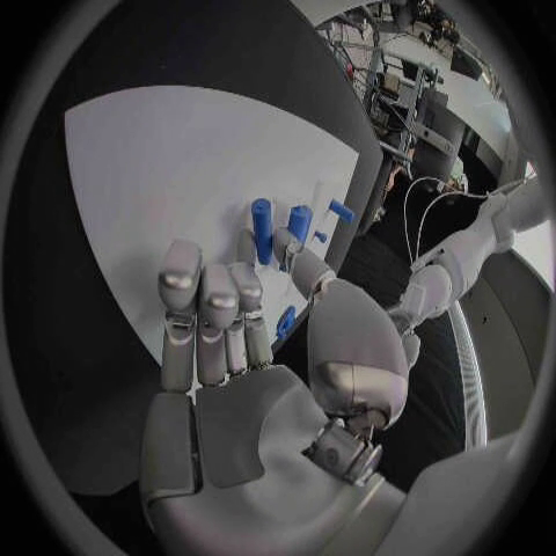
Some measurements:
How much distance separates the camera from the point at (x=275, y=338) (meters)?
0.389
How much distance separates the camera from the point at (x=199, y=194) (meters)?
0.088
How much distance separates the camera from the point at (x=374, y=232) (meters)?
2.591
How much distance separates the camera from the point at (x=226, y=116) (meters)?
0.072
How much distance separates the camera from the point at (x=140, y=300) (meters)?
0.087
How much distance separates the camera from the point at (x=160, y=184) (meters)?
0.067
